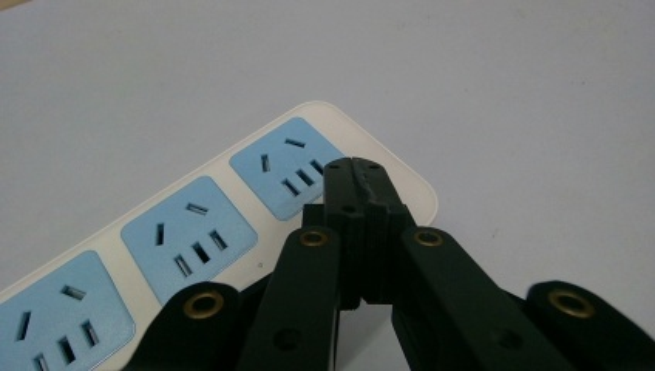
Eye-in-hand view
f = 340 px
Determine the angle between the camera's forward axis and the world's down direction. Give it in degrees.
about 31°
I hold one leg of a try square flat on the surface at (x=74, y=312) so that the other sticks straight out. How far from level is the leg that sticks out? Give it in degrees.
about 89°
